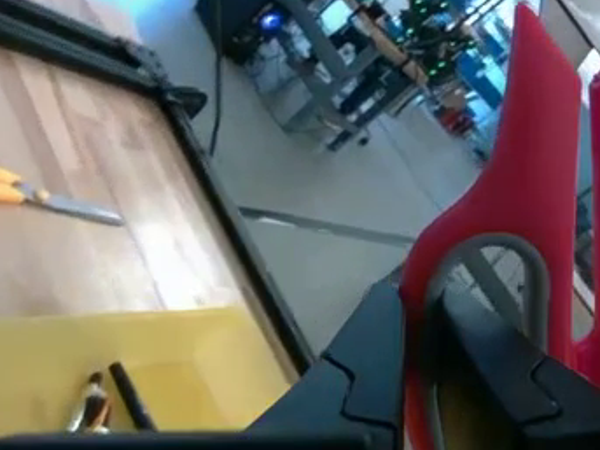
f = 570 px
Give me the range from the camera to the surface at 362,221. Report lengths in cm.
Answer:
about 358.3 centimeters
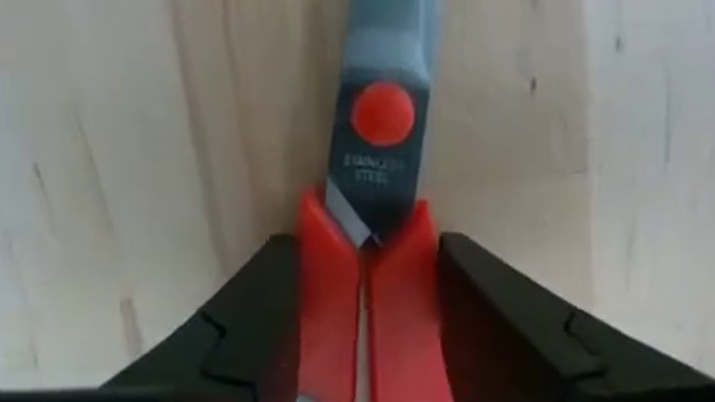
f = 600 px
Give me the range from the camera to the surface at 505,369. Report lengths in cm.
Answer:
about 7.6 centimeters
